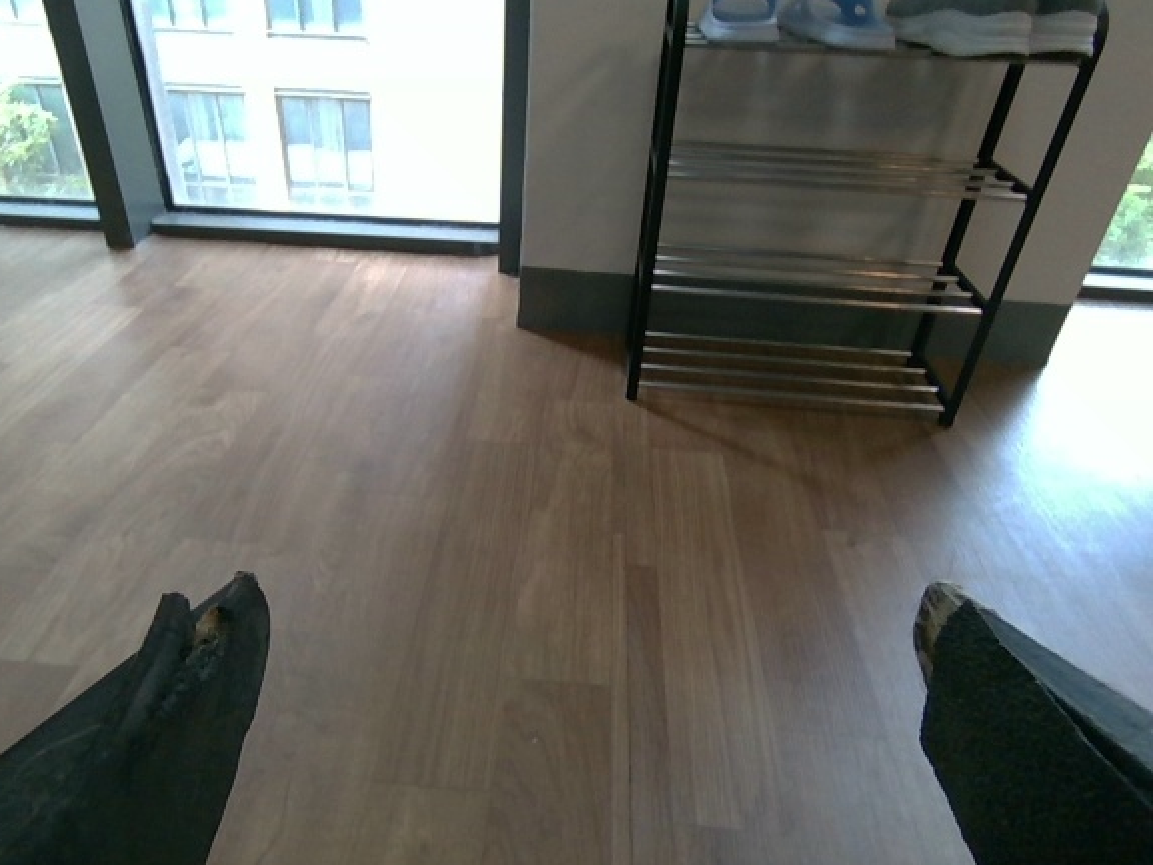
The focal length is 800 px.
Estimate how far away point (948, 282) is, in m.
1.221
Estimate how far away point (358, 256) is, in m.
1.677
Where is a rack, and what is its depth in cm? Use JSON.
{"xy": [920, 292], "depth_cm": 122.2}
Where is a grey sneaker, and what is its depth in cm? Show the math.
Location: (974, 8)
Endpoints: (892, 0), (1036, 0)
Size in the image = 1036 - 892 = 144 px
Physical size ≈ 15.2 cm
Depth = focal length · physical size / size in the image = 800 · 15.2 / 144 = 84.4 cm
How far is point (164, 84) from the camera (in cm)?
170.8
